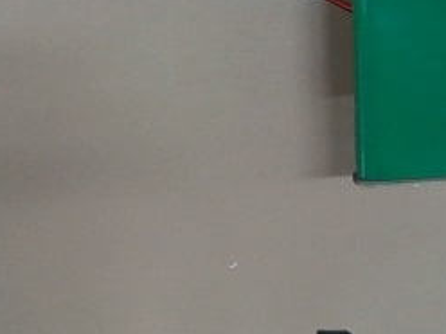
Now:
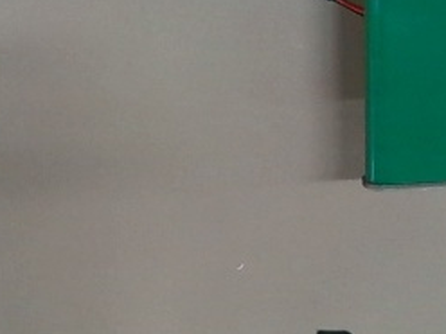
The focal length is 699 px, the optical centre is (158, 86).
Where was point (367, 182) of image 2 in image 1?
[358, 178]
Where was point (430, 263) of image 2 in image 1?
[423, 258]
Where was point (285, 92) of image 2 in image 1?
[275, 90]
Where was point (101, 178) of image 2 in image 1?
[93, 178]
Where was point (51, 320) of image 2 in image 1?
[45, 321]
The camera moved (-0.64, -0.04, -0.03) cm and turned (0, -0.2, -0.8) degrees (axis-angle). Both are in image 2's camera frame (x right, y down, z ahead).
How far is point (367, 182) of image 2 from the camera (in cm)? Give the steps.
In image 1: (358, 178)
Lens distortion: small
Without the rotation = (358, 178) rotated by (0, 0.2, 0.8) degrees = (359, 181)
Disparity in x = 359 - 367 = -8 px, too small to triangulate
Estimated depth ~ 53.6 cm
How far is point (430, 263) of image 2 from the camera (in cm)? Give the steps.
In image 1: (423, 258)
Lens distortion: small
Without the rotation = (423, 258) rotated by (0, 0.2, 0.8) degrees = (423, 262)
Disparity in x = 423 - 430 = -7 px, too small to triangulate
Estimated depth ~ 61.9 cm
